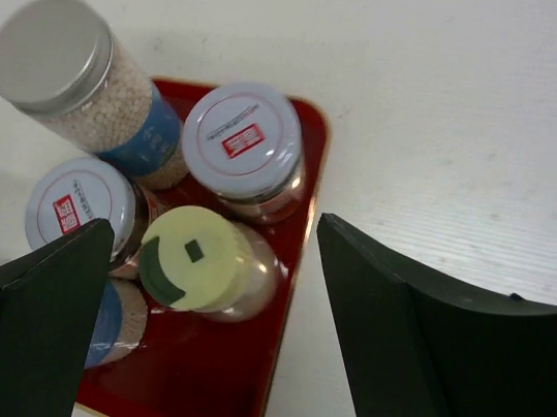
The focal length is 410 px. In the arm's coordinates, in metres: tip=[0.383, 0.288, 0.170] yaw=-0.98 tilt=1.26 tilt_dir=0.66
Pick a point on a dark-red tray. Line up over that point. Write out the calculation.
Dark-red tray: at (195, 365)
Where the gripper would land: (235, 244)
Offset right in the picture ≈ -0.053 m
Offset up in the picture ≈ -0.057 m
Picture right, in the arm's axes = (cos(yaw), sin(yaw)) = (cos(-0.98), sin(-0.98)) = (0.557, -0.830)
Picture up, in the arm's axes = (-sin(yaw), cos(yaw)) = (0.830, 0.557)
Move = offset right × picture right + offset up × picture up = -0.053 × (0.557, -0.830) + (-0.057) × (0.830, 0.557) = (-0.077, 0.012) m
Target = tip + move = (0.383, 0.288) + (-0.077, 0.012) = (0.306, 0.300) m
Distance to move = √((-0.077)² + 0.012²) = 0.078 m
Already lined up (within 0.02 m)? 0.078 ≥ 0.02, so no
